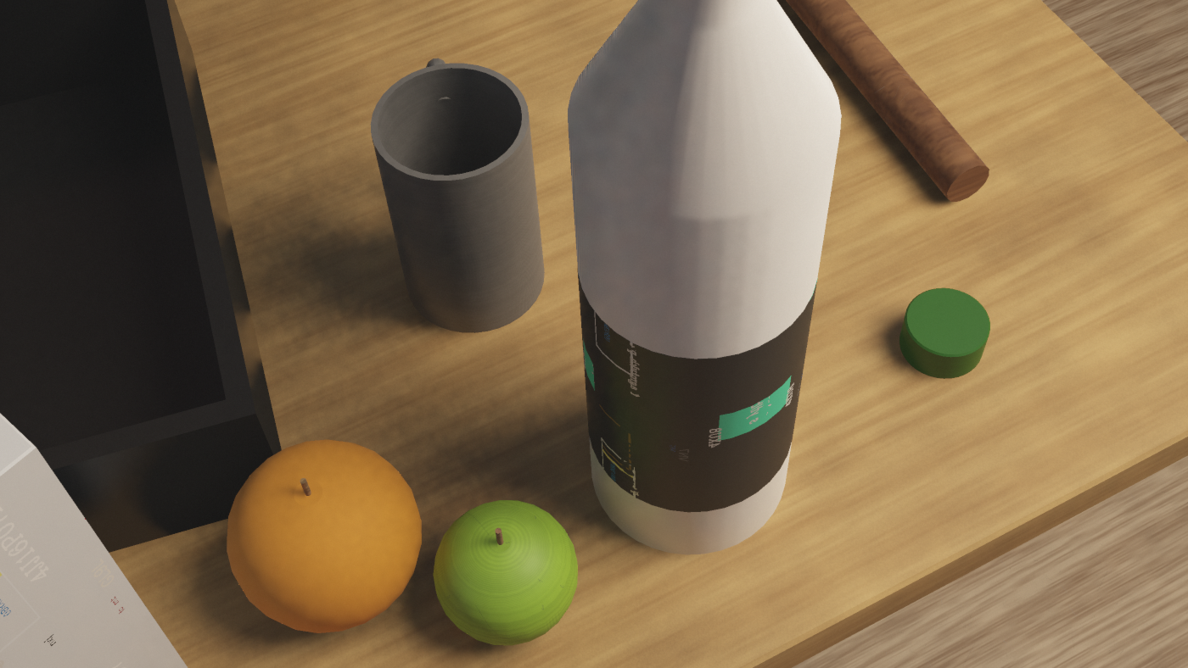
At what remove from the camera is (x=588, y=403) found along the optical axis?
23.68 inches

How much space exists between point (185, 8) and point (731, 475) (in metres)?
0.46

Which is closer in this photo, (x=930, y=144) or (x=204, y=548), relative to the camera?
(x=204, y=548)

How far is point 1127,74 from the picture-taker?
179.8 cm

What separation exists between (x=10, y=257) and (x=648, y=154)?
43.1 centimetres

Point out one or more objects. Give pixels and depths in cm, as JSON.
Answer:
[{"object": "cylinder", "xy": [944, 333], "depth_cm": 67.8}]

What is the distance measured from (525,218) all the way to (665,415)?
156 mm

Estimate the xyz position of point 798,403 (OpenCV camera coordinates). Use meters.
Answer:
(0.095, 0.032, 0.682)

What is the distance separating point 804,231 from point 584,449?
22.6 centimetres

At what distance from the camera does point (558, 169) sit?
2.519 feet

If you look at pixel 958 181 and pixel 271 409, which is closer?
pixel 271 409

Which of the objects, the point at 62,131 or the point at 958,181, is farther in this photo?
the point at 62,131

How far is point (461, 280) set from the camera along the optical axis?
675mm

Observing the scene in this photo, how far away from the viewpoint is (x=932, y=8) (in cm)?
82.7

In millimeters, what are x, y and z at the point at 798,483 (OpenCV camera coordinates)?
(91, 67, 659)

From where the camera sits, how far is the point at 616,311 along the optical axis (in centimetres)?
50.9

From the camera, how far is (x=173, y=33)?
0.73m

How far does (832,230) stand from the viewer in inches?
29.11
